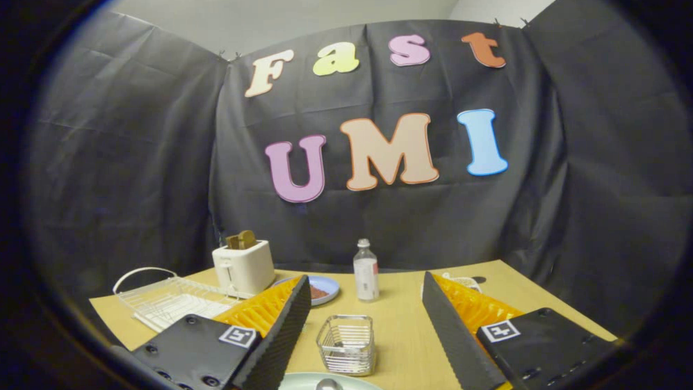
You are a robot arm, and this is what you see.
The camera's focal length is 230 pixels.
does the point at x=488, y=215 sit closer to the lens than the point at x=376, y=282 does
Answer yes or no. No
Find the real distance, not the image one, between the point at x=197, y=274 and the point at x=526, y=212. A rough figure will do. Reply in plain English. Roughly 1297 millimeters.
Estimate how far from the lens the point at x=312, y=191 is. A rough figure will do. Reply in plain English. 926 millimeters from the camera.
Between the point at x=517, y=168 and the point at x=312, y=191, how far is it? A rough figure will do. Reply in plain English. Estimated: 812 millimeters.
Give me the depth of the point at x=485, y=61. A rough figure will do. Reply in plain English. I'd say 726 millimeters.
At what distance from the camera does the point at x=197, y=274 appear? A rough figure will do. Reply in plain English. Approximately 711 millimeters.
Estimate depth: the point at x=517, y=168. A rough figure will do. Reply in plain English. Depth: 658 millimeters.
